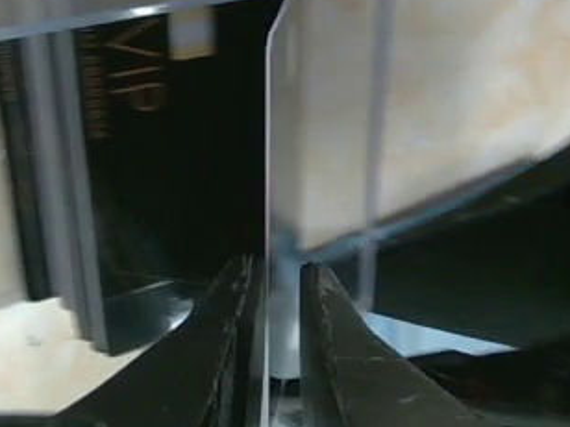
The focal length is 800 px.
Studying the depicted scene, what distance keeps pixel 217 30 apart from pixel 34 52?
37 mm

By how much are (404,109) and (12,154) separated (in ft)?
0.402

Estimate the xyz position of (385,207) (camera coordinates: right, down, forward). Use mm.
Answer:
(34, -2, 270)

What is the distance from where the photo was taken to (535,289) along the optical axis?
0.597 feet

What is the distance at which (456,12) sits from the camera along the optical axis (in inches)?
9.76

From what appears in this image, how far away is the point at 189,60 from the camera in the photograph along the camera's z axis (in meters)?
0.164

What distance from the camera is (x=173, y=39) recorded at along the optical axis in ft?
0.526

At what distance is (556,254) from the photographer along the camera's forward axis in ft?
0.569

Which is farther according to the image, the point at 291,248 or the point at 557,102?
the point at 557,102

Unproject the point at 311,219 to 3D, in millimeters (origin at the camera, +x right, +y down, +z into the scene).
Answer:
(8, 2, 254)

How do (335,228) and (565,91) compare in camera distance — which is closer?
(335,228)

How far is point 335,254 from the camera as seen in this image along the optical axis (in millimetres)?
267

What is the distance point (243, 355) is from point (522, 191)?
83 millimetres

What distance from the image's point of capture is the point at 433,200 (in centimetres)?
28.1

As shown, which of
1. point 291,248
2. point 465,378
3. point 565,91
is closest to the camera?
point 465,378

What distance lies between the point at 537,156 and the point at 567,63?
3.6 centimetres

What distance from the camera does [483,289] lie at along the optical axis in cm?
18.7

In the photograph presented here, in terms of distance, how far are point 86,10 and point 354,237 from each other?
142mm

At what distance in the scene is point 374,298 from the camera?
0.200 metres

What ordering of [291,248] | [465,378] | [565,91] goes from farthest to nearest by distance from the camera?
1. [565,91]
2. [291,248]
3. [465,378]

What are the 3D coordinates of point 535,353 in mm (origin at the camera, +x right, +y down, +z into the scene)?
(42, 23, 134)
